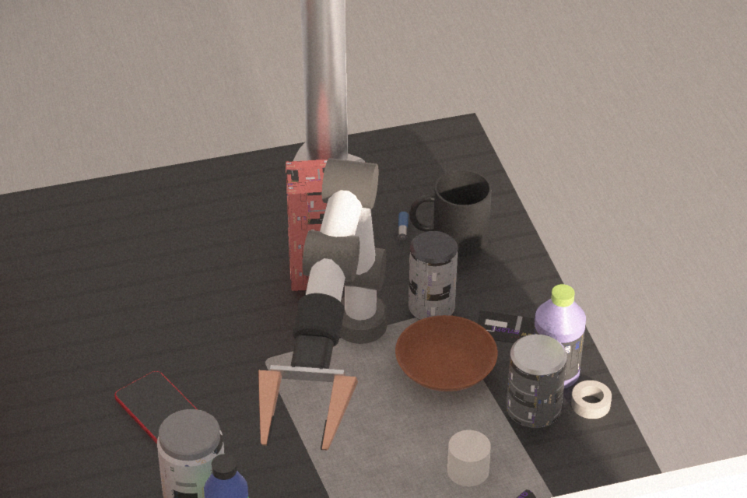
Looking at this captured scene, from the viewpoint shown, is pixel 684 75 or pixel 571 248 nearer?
pixel 571 248

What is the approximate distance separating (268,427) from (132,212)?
2.289ft

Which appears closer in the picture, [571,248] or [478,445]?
[478,445]

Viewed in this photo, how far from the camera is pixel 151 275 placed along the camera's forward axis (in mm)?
2614

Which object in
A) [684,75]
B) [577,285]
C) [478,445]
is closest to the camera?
[478,445]

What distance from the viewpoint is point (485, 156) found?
2818 millimetres

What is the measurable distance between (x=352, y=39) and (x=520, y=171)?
2.078 ft

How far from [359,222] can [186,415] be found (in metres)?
0.33

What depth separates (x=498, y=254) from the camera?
8.692 feet

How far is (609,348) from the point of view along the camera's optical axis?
11.967 feet

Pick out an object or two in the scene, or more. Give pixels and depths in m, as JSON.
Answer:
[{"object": "jar", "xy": [187, 452], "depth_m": 2.207}, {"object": "can", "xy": [536, 380], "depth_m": 2.332}]

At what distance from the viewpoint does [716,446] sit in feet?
11.33

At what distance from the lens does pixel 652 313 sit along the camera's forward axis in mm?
3723

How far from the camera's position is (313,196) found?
8.111 ft

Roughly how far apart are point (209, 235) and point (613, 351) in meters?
1.23

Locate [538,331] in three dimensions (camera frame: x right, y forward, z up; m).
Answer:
(0.221, 2.400, -0.110)

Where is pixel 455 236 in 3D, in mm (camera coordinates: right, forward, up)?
(120, 2620, 19)

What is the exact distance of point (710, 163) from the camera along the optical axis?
160.64 inches
